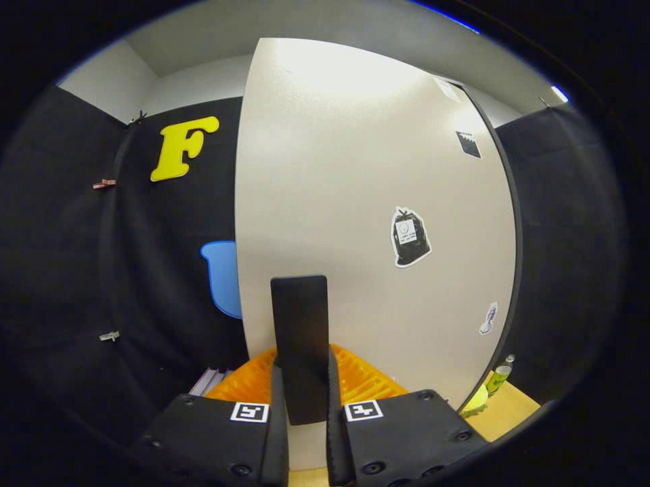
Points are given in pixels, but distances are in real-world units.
Between pixel <123, 235> and pixel <203, 294>, the distance is 43.4 centimeters.
distance from pixel <191, 157> to pixel <193, 234> is roughly 33.6 centimeters
The distance of pixel <194, 182> from pixel <141, 248> is about 35.1 centimeters.
The z-distance from the camera to pixel <203, 294> is 68.3 centimeters.
